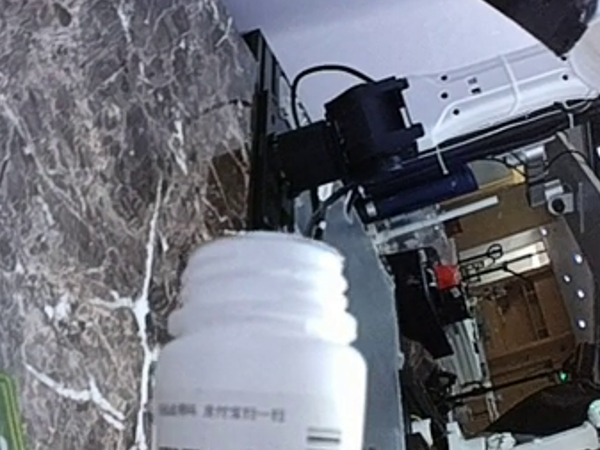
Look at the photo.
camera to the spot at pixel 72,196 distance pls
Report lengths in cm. 29.5 centimeters
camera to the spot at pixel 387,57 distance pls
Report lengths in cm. 77.3 centimeters
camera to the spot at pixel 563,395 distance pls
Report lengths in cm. 259.0 centimeters
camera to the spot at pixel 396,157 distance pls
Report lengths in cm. 55.0 centimeters
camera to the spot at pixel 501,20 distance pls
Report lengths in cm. 73.3 centimeters
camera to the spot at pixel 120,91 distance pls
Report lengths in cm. 37.0 centimeters
